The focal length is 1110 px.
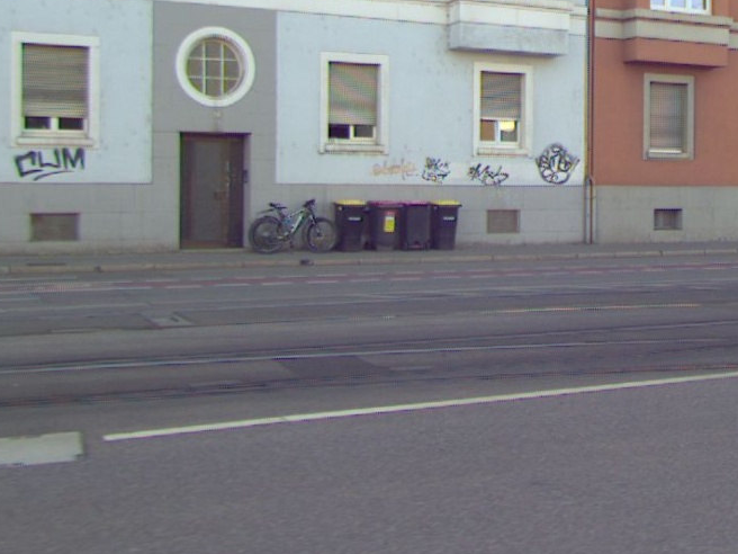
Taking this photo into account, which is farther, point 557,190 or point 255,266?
point 557,190

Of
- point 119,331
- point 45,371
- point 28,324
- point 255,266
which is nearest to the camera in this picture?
point 45,371

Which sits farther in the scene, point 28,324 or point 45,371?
point 28,324

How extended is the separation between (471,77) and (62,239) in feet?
30.6

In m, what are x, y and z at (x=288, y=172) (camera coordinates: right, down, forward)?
(-1.64, -2.15, 24.22)

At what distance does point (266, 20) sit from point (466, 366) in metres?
16.7

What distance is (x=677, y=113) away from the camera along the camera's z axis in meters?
27.7

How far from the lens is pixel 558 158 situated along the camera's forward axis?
87.0ft

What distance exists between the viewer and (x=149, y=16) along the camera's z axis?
22.9 m

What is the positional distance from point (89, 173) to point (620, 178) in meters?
12.4

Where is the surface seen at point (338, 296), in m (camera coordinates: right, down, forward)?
(-0.33, 0.21, 13.71)

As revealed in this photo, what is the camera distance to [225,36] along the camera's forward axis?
2351 centimetres

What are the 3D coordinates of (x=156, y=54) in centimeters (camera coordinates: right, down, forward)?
(-415, -431, 2303)

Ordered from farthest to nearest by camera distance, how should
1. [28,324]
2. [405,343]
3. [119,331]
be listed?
[28,324], [119,331], [405,343]

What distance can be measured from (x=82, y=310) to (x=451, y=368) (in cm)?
565

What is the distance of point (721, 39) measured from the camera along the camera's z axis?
27.4 metres

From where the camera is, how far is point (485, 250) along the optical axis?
78.8 feet

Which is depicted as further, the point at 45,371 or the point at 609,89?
the point at 609,89

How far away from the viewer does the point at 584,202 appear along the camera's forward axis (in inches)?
1050

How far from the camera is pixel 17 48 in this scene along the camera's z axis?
73.7 feet

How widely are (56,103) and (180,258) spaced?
12.9ft

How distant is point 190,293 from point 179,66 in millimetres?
9784

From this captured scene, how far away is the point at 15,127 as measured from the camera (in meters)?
22.6
